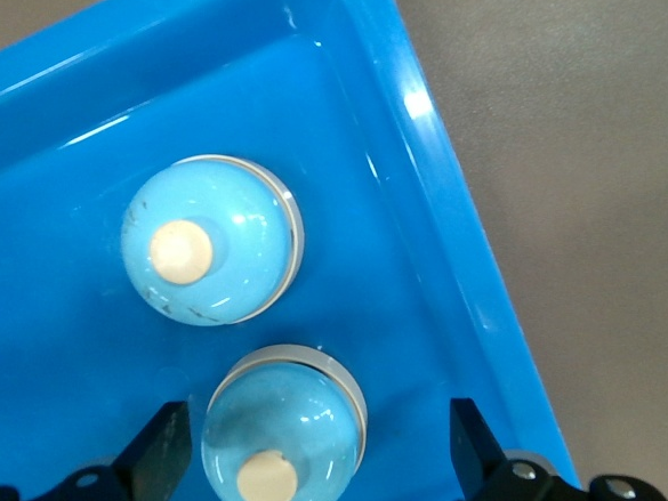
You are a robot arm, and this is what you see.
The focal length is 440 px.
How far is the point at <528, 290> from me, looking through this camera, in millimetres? It's 175 millimeters away.
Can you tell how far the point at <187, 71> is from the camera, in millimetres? Estimated at 167 millimeters.
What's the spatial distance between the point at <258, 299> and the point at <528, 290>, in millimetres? ~106 millimeters
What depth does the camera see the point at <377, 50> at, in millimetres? 138 millimeters, roughly.
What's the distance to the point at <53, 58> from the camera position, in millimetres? It's 145 millimeters away.
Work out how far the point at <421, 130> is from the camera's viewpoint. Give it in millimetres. The camera is 140 millimeters from the point at <421, 130>.
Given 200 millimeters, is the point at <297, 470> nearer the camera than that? Yes.
